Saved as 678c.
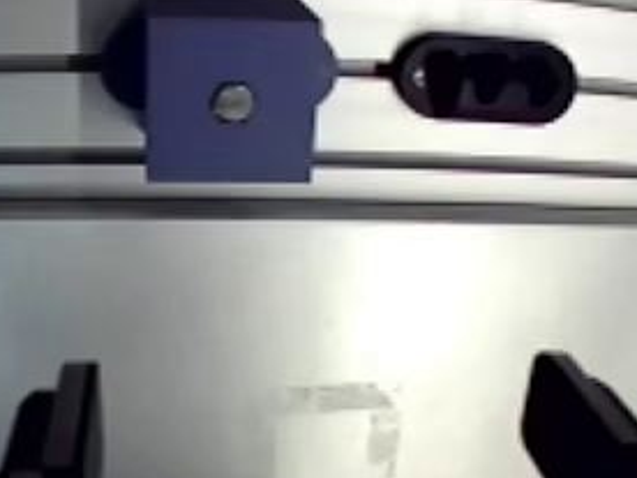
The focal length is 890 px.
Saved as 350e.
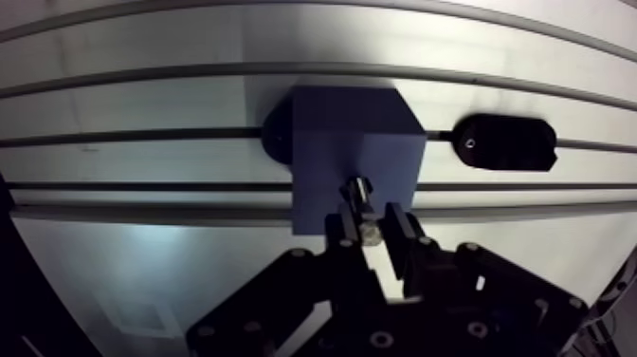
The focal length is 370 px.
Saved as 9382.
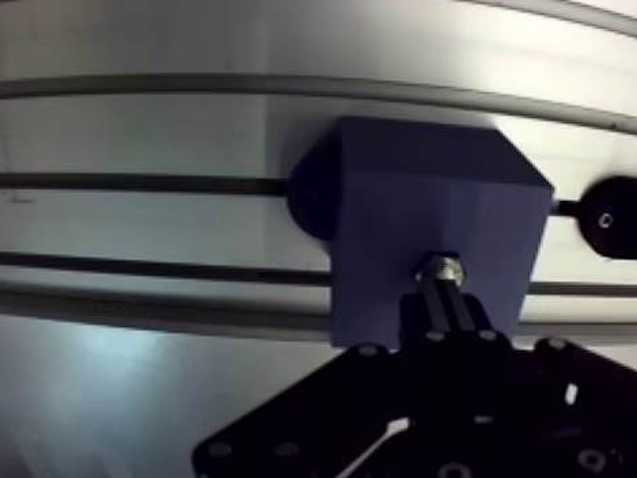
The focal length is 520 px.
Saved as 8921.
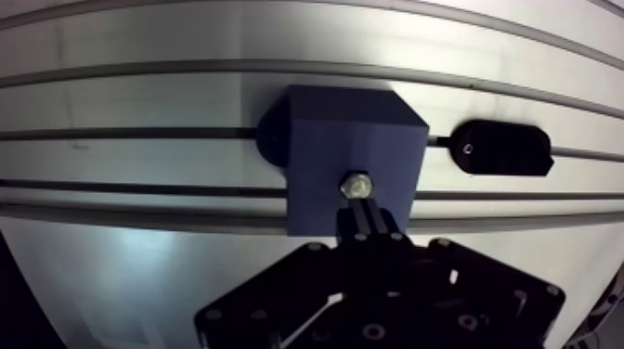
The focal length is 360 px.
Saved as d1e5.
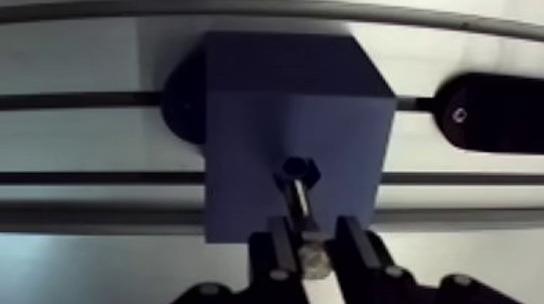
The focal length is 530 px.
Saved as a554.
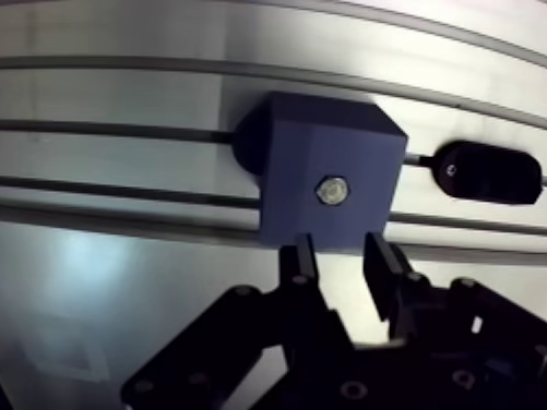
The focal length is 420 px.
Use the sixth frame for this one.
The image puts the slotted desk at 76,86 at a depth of 266 millimeters.
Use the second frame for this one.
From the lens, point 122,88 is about 239 millimeters away.
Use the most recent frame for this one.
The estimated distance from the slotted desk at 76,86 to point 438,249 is 316 millimeters.
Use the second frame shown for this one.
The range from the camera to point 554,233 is 330 millimeters.
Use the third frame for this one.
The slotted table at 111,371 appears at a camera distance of 294 millimeters.
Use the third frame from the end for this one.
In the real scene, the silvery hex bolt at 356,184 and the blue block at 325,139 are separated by 31 millimeters, point to point.
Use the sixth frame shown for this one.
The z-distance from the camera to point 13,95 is 265 millimeters.
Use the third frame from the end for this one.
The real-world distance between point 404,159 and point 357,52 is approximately 85 millimeters.
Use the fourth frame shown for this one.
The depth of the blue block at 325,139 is 184 millimeters.
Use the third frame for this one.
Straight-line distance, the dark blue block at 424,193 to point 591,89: 119 millimeters.
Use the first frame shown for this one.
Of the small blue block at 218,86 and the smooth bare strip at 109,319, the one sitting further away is the smooth bare strip.
